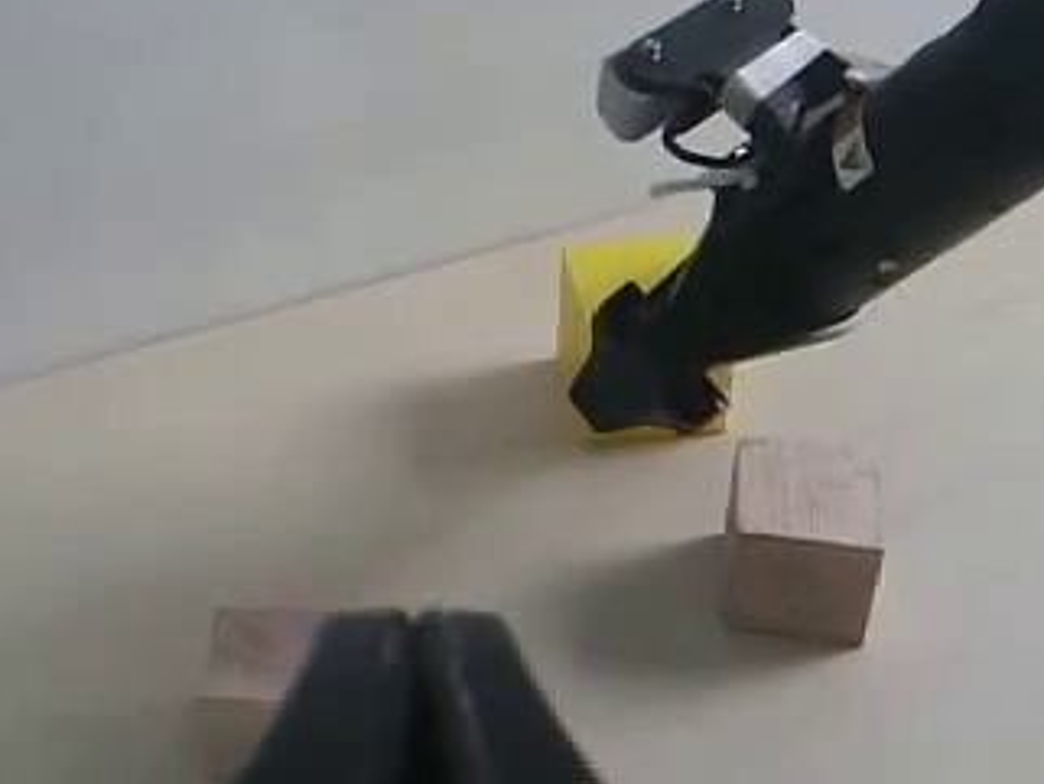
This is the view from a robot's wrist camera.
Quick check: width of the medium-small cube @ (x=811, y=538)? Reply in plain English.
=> The width across the medium-small cube @ (x=811, y=538) works out to 5.1 cm.
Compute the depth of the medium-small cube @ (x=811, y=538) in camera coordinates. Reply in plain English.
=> From the lens, the medium-small cube @ (x=811, y=538) is about 54.3 cm away.
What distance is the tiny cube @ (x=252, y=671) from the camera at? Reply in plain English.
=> The tiny cube @ (x=252, y=671) appears at a camera distance of 51.1 cm.
